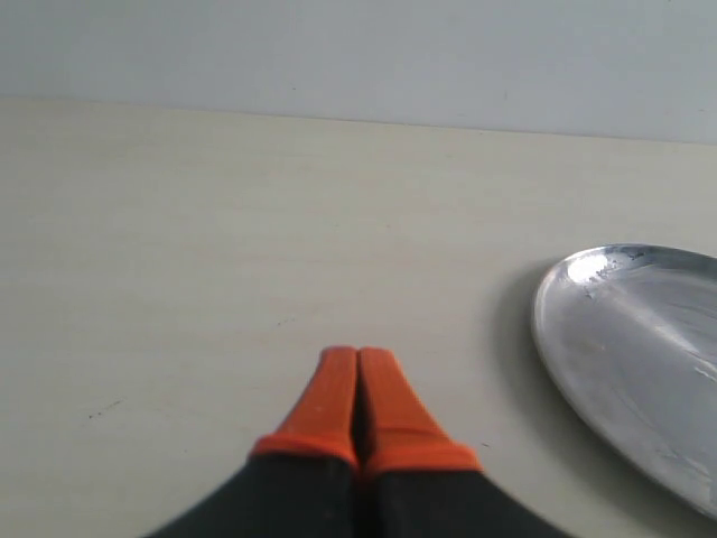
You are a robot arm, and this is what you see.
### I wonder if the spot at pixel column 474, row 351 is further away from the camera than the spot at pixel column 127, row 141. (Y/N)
N

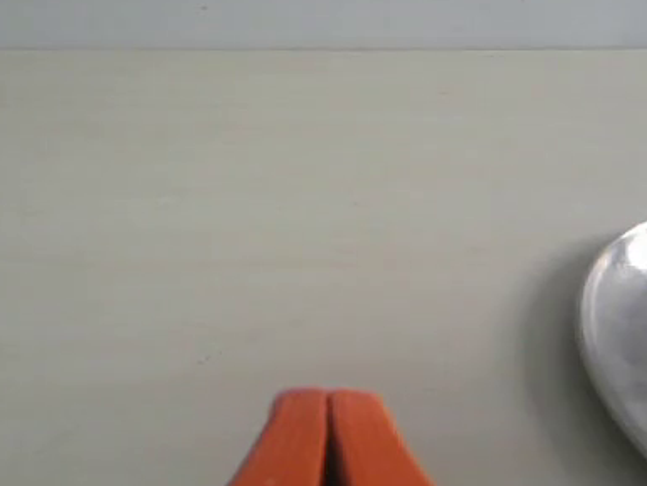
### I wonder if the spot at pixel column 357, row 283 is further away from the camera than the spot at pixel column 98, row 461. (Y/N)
Y

